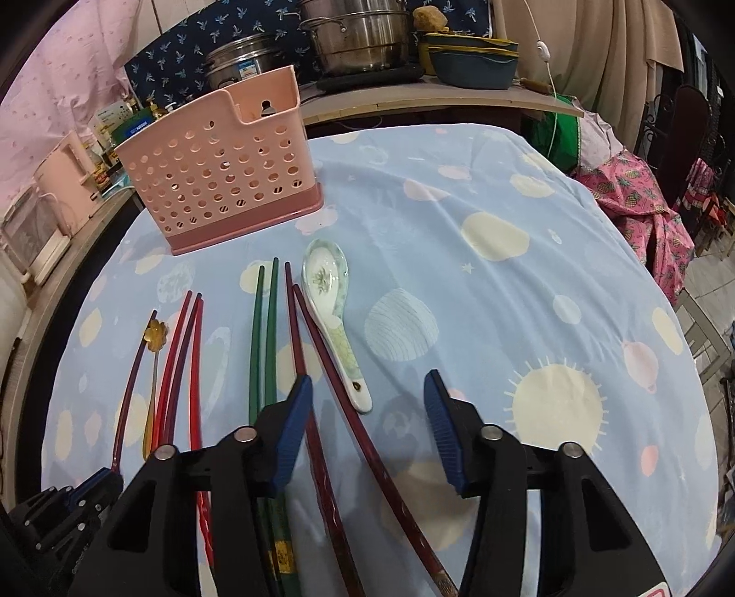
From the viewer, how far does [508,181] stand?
254mm

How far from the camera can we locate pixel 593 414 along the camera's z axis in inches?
4.55

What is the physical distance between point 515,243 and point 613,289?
90mm

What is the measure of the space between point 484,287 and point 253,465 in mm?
165

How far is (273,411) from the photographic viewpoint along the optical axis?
0.087 meters

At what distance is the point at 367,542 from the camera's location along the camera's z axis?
10.1cm

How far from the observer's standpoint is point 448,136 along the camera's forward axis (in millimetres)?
344

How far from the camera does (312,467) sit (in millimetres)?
127

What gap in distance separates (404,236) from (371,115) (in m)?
0.409

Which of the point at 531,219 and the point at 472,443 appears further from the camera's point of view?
the point at 531,219

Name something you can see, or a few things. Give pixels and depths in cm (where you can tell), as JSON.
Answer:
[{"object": "white ceramic spoon", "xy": [331, 302], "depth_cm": 18.7}, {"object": "blue dish", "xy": [473, 64]}, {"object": "maroon chopsticks", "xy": [340, 394], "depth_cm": 15.0}]

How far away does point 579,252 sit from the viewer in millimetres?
183

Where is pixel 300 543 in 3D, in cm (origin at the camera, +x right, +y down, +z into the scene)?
(-3.5, 11.7, 10.3)

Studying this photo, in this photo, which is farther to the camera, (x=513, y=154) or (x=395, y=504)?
(x=513, y=154)

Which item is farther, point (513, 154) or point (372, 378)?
point (513, 154)

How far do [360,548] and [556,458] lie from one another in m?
0.101

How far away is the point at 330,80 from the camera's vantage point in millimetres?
544

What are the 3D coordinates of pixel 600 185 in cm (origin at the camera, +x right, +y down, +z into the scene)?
(60.7, -32.4, 51.1)
